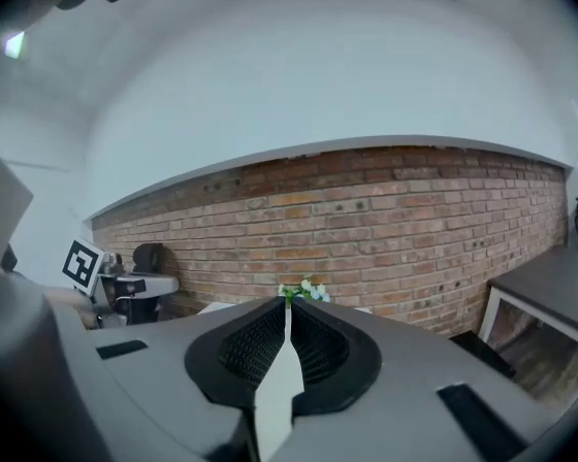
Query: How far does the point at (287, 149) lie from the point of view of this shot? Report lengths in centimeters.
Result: 51.4 cm
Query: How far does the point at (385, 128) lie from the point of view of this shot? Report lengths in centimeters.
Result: 41.5 cm
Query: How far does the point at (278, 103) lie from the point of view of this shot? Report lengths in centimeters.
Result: 48.4 cm
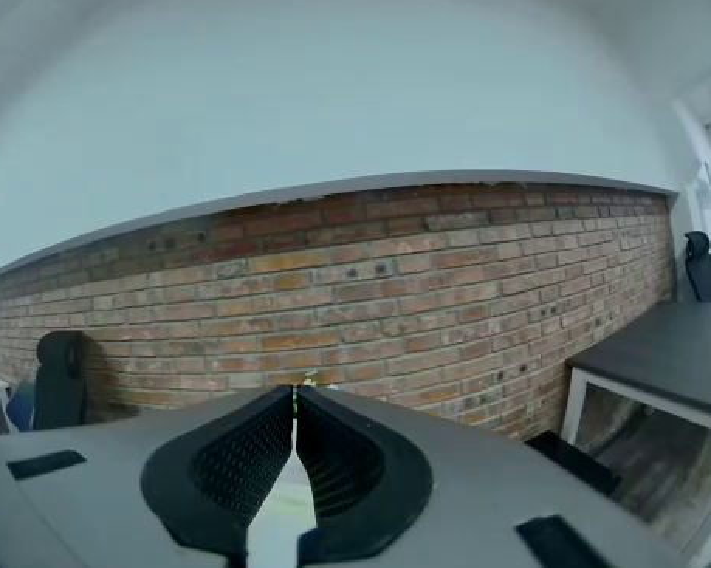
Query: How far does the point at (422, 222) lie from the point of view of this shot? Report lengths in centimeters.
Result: 70.9 cm
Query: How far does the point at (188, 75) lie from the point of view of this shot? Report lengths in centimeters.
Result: 45.2 cm
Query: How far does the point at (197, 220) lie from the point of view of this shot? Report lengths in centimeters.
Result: 60.5 cm
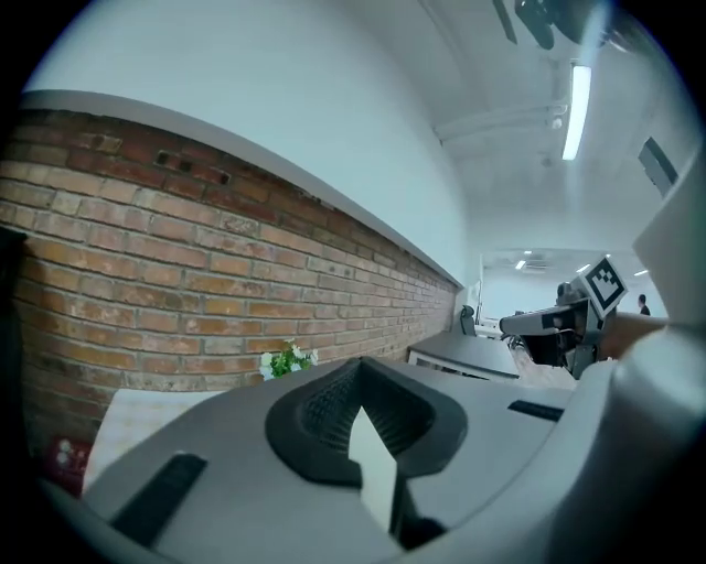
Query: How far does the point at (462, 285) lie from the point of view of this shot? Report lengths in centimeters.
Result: 221.2 cm
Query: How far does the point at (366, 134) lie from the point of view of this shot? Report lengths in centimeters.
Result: 55.3 cm
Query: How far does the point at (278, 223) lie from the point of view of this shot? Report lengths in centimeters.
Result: 49.5 cm
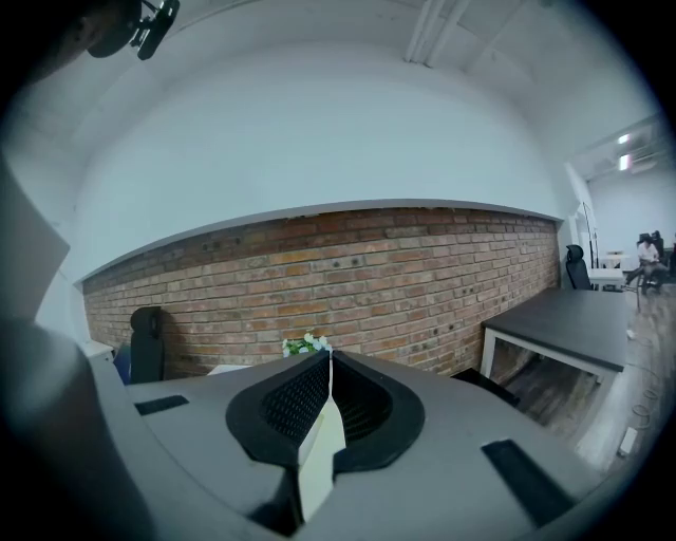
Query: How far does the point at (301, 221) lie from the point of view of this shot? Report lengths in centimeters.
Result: 69.6 cm
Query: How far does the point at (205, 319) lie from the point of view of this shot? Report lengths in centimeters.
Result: 66.1 cm
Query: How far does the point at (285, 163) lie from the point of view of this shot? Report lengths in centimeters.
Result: 55.1 cm
